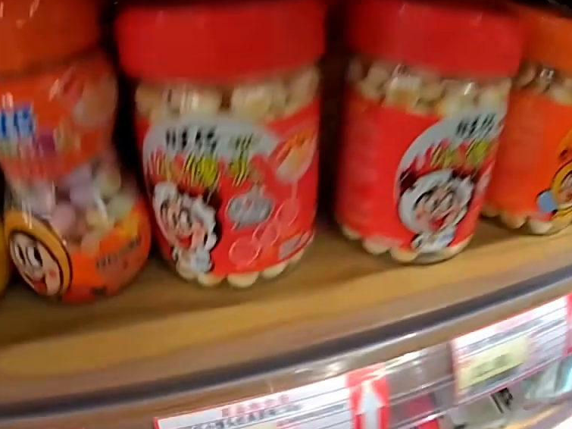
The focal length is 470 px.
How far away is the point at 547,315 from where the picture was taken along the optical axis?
21.0cm

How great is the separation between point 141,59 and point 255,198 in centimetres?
6.9

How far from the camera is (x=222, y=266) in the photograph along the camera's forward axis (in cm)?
19.9

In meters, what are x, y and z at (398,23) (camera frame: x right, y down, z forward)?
(0.046, -0.080, 0.178)

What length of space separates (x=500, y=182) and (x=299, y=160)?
0.408 ft

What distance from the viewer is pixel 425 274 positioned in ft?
0.720

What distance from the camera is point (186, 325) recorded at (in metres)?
0.190

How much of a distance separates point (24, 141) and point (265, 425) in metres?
0.140

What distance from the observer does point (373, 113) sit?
0.194 metres

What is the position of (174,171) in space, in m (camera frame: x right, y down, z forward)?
(-0.043, -0.016, 0.175)

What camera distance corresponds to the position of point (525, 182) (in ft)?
0.753

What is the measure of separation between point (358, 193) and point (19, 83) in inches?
6.16

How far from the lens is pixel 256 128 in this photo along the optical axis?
6.54 inches

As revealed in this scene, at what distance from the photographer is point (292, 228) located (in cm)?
20.1

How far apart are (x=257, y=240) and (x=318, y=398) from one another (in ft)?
0.227

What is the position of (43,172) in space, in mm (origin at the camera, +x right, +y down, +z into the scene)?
(-92, -16, 160)

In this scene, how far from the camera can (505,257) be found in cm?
23.1
